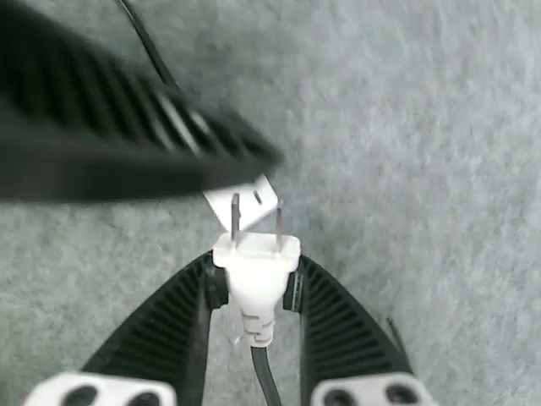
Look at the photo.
| 3D distance between the spot at pixel (523, 304) and the spot at pixel (506, 293) | 1.9 cm. |
| larger camera distance the spot at pixel (523, 304) or the plug at pixel (255, 252) | The spot at pixel (523, 304). |
| Distance (the plug at pixel (255, 252), the spot at pixel (248, 367)) | 13.1 cm. |
| the spot at pixel (392, 347) depth value | 8.7 cm. |
| distance from camera to the spot at pixel (248, 367) | 22.0 cm. |
| front-most of the spot at pixel (327, 68), the spot at pixel (158, 303) | The spot at pixel (158, 303). |
| the spot at pixel (506, 293) depth | 26.4 cm. |
| range to the spot at pixel (133, 368) | 7.9 cm. |
